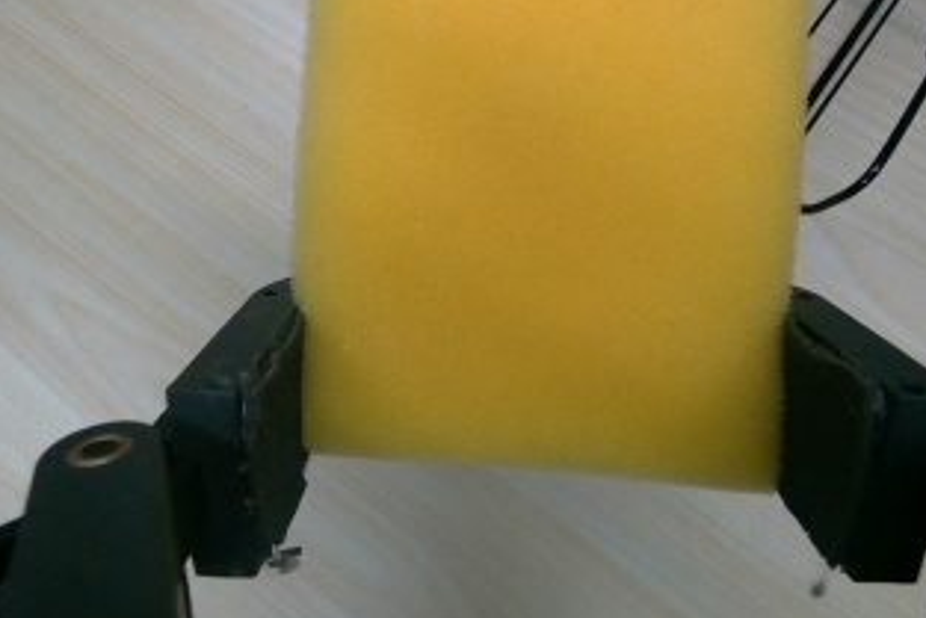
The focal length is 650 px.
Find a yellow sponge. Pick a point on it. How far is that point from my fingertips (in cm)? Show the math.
Where the fingertips would meet: pixel (523, 315), depth: about 11.2 cm
Yellow sponge: pixel (554, 96), depth: about 8.2 cm
Forward = object depth - fingertip depth = 8.2 - 11.2 = -3.0 cm
Right of the fingertips: about 0.2 cm
Down from the fingertips: about -3.0 cm
Straight-line distance = sqrt(forward^2 + right^2 + down^2) = sqrt((-3.0)^2 + 0.2^2 + (-3.0)^2) = 4.2 cm
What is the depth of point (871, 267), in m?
0.24
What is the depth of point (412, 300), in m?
0.08
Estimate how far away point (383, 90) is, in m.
0.08
